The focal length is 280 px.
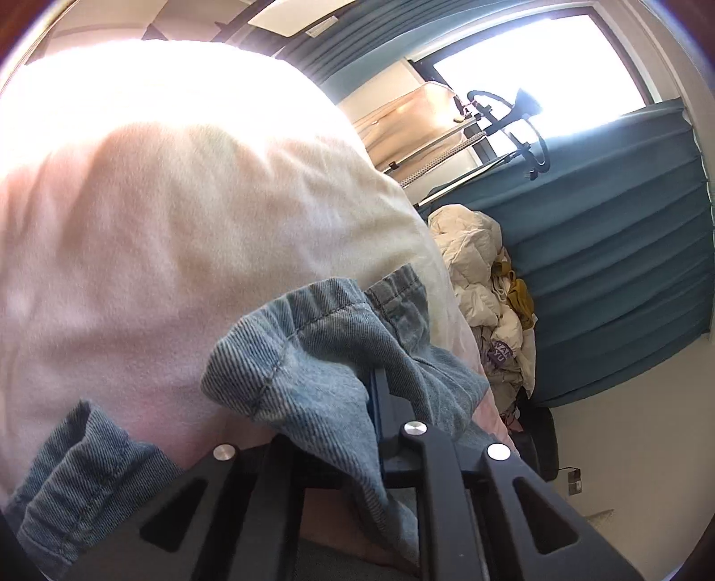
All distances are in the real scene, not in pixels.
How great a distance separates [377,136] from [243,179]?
95.0 cm

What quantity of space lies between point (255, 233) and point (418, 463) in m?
0.105

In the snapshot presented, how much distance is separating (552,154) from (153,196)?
1382 millimetres

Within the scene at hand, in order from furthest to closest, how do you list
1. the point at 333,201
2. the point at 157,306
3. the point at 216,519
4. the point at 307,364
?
the point at 333,201
the point at 307,364
the point at 157,306
the point at 216,519

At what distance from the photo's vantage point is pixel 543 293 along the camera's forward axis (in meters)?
1.198

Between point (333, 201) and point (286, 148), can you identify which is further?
point (333, 201)

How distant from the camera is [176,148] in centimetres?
7.7

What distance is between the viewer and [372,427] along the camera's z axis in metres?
0.084

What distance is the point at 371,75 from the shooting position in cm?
88.0

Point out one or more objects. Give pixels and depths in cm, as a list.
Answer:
- denim [313,349]: 10.1 cm
- lamp stand [514,116]: 65.1 cm

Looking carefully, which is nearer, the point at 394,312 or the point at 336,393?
the point at 336,393

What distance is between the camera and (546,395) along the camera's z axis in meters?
1.531

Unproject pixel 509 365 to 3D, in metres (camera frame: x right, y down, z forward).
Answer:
(0.588, 0.233, 0.926)

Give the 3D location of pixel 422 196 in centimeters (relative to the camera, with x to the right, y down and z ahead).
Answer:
(26.3, -43.6, 102.3)

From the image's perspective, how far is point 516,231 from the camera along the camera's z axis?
111.7 cm

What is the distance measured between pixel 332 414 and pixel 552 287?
1496mm

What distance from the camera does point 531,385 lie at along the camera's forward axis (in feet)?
3.095

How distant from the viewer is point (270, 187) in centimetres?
11.8
